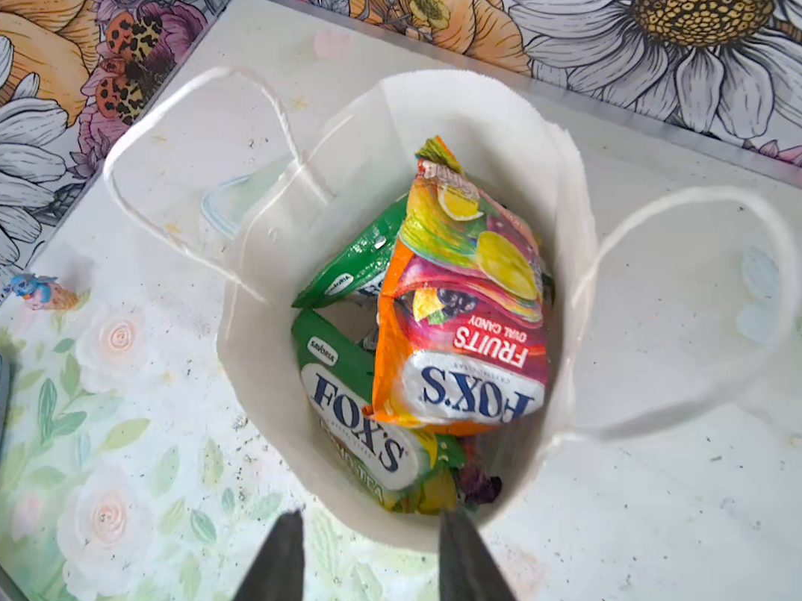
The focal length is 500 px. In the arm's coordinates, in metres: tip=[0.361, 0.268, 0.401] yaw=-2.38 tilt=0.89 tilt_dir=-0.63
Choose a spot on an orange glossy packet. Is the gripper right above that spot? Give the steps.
Orange glossy packet: at (460, 337)
Going straight down, the gripper lands at: (461, 496)
Error right in the image ≈ 0.016 m
Error up in the image ≈ 0.076 m
Image right, in the arm's axes = (cos(yaw), sin(yaw)) = (cos(-2.38), sin(-2.38)) = (-0.724, -0.690)
Image up, in the arm's axes = (-sin(yaw), cos(yaw)) = (0.690, -0.724)
Move = error right × image right + error up × image up = 0.016 × (-0.724, -0.690) + 0.076 × (0.690, -0.724) = (0.041, -0.066) m
Goal = tip + move = (0.361, 0.268) + (0.041, -0.066) = (0.402, 0.202) m
Distance to move = √(0.041² + (-0.066)²) = 0.078 m
Lined up (within 0.02 m)? 0.078 ≥ 0.02, so no
